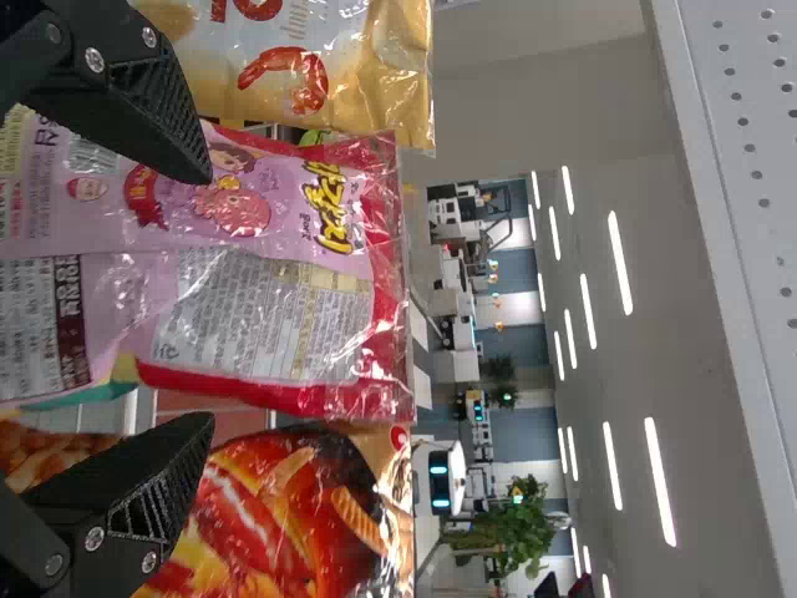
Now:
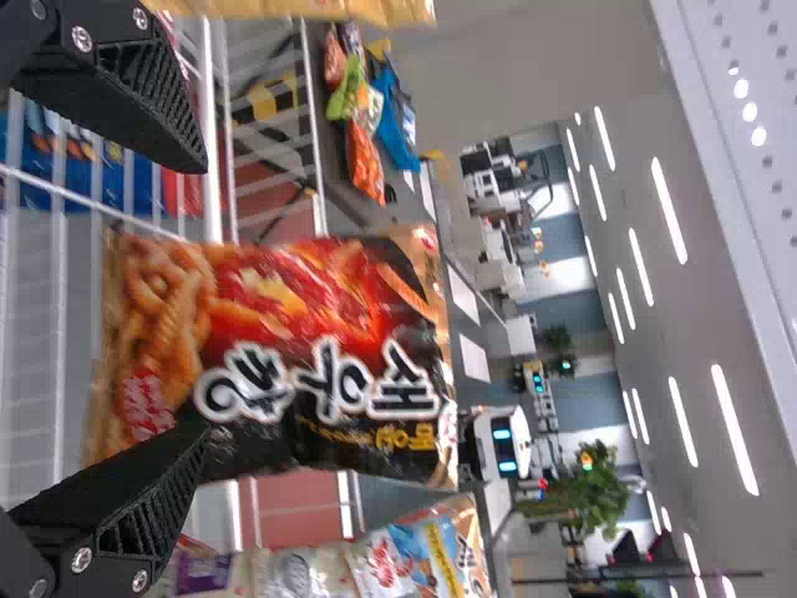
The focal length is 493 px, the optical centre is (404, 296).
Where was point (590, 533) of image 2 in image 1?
[514, 570]
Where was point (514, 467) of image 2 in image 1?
[447, 504]
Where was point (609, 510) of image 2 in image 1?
[534, 547]
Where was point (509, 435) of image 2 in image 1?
[446, 471]
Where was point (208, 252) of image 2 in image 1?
hidden
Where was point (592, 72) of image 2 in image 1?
[567, 132]
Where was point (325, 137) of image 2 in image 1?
hidden
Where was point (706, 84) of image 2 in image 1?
[755, 309]
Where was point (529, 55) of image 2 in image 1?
[509, 106]
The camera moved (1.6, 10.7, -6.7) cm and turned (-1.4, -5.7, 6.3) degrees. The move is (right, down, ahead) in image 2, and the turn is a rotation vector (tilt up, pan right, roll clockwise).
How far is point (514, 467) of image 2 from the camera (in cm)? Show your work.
Match in image 1: (447, 504)
Lens distortion: small
Without the rotation = (447, 504) rotated by (1.4, 5.7, -6.3) degrees = (518, 484)
Parallax in y = 484 − 467 = 17 px
Pixels from centre = 484 − 296 = 188 px
Depth = (focal length × move down − pixels from centre × move ahead) / parallax = (493 × 10.7 − 188 × (-6.7)) / 17 = (5275.1 − (-1259.6)) / 17 = 6534.7 / 17 = 384.4 cm
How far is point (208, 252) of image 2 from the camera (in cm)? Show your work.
Match in image 1: hidden, so can't triangulate
Depth by eye ≈ 28.1 cm
